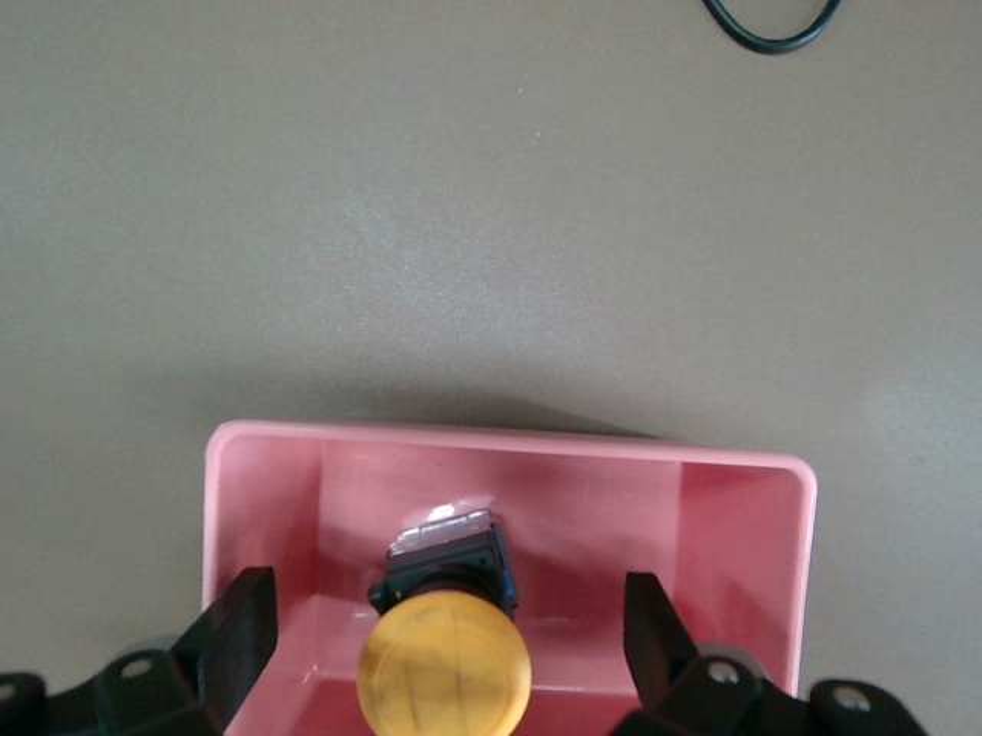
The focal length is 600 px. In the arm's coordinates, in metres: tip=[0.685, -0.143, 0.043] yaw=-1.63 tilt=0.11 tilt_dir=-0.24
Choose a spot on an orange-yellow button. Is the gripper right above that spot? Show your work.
Orange-yellow button: at (444, 666)
Going straight down, the gripper lands at: (455, 586)
Error right in the picture ≈ -0.001 m
Error up in the picture ≈ -0.004 m
Picture right, in the arm's axes = (cos(yaw), sin(yaw)) = (cos(-1.63), sin(-1.63)) = (-0.059, -0.998)
Picture up, in the arm's axes = (-sin(yaw), cos(yaw)) = (0.998, -0.059)
Move = error right × picture right + error up × picture up = -0.001 × (-0.059, -0.998) + (-0.004) × (0.998, -0.059) = (-0.004, 0.001) m
New position = tip + move = (0.685, -0.143) + (-0.004, 0.001) = (0.681, -0.142) m
Distance to move = √((-0.004)² + 0.001²) = 0.004 m
Lined up (within 0.02 m)? 0.004 < 0.02, so yes
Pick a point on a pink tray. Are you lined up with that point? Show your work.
Pink tray: at (505, 448)
Going straight down, the gripper lands at: (455, 586)
Error right in the picture ≈ 0.014 m
Error up in the picture ≈ 0.041 m
Picture right, in the arm's axes = (cos(yaw), sin(yaw)) = (cos(-1.63), sin(-1.63)) = (-0.059, -0.998)
Picture up, in the arm's axes = (-sin(yaw), cos(yaw)) = (0.998, -0.059)
Move = error right × picture right + error up × picture up = 0.014 × (-0.059, -0.998) + 0.041 × (0.998, -0.059) = (0.040, -0.016) m
New position = tip + move = (0.685, -0.143) + (0.040, -0.016) = (0.725, -0.159) m
Distance to move = √(0.040² + (-0.016)²) = 0.043 m
Lined up (within 0.02 m)? 0.043 ≥ 0.02, so no
